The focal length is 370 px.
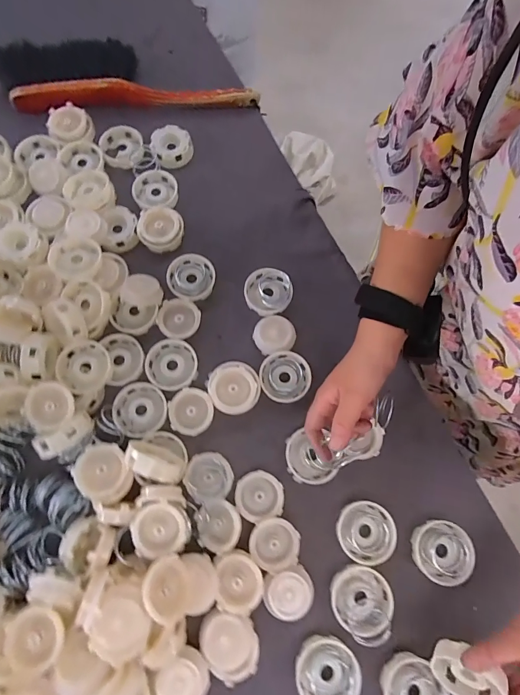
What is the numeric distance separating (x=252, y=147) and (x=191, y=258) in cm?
18.3

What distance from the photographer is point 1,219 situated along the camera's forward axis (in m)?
0.474

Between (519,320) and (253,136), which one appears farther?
(253,136)

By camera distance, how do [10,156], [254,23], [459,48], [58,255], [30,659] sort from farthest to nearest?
[254,23] > [10,156] > [58,255] > [30,659] > [459,48]

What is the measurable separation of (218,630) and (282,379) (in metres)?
0.263

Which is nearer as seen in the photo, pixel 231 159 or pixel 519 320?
pixel 519 320

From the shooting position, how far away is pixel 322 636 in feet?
1.247

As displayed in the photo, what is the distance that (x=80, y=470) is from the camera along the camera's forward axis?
375mm

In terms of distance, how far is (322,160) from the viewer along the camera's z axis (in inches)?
39.71

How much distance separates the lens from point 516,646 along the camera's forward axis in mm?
316

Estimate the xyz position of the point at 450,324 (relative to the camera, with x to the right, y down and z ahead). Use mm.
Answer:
(215, -26, 423)

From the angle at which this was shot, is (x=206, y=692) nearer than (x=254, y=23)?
Yes

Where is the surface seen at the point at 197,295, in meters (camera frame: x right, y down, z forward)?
(-0.080, -0.067, 0.476)

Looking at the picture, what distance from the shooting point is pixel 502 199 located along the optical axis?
0.215m

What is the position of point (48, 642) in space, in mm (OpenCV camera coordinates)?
(-193, 268, 329)

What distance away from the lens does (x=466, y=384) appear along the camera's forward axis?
0.450 m

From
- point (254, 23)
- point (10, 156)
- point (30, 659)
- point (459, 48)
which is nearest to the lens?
point (459, 48)

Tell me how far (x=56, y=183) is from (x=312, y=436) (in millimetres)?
455

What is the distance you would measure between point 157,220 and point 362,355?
31.9cm

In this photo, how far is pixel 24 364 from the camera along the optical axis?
15.64 inches

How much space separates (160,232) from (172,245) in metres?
0.022

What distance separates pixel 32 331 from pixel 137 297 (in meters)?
0.126

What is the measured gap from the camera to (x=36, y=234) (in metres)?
0.461
